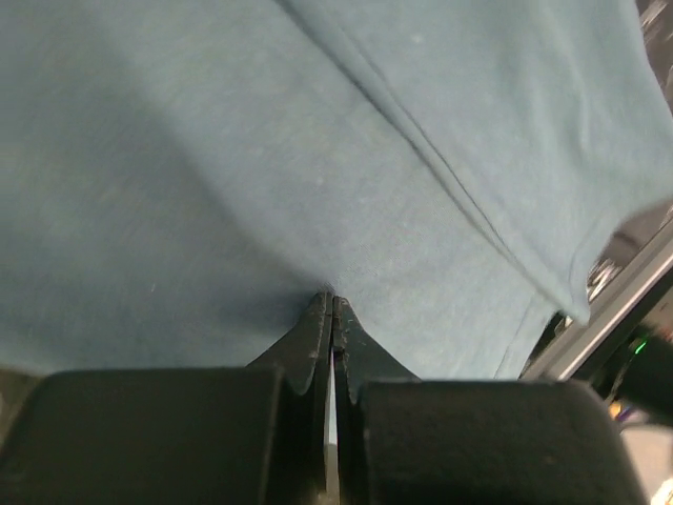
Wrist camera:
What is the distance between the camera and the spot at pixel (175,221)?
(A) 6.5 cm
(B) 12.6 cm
(B)
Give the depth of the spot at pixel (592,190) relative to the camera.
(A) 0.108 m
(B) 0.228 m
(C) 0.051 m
(B)
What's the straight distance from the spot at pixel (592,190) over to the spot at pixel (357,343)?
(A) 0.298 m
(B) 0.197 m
(B)
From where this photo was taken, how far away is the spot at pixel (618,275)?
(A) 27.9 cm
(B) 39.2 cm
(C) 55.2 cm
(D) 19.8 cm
(A)
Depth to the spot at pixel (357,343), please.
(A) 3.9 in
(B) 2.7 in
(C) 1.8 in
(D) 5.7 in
(A)
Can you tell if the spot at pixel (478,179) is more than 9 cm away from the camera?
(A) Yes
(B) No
(A)
